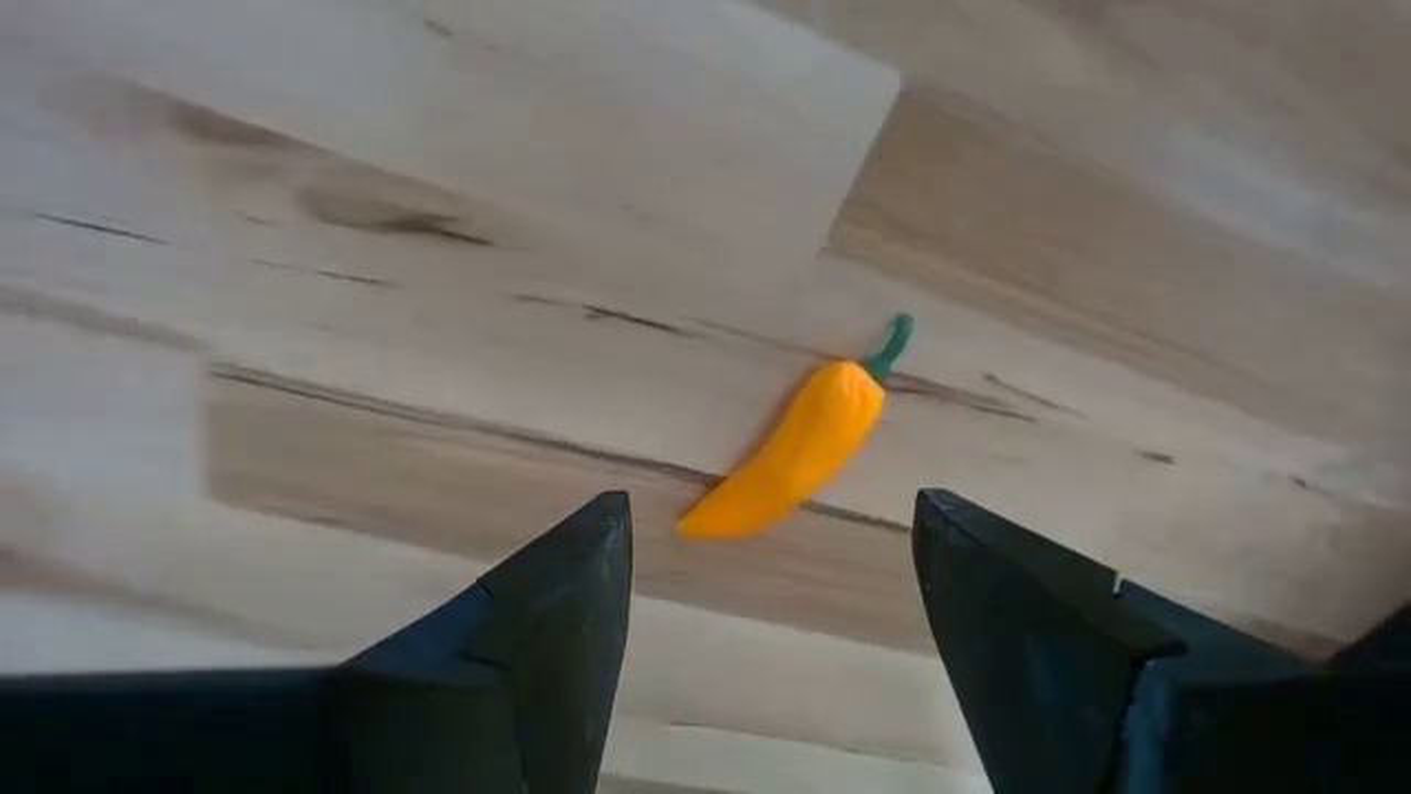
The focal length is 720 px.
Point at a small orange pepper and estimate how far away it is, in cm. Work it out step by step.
Pixel: (796, 451)
Opposite edges: (780, 410), (843, 466)
Size in the image = √((843 − 780)² + (466 − 410)²) = 84 px
True size ≈ 1.7 cm
Depth = focal length × true size / size in the image = 720 × 1.7 / 84 = 14.6 cm
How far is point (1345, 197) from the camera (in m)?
0.125
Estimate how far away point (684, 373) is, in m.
0.142
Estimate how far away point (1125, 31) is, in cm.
10.8
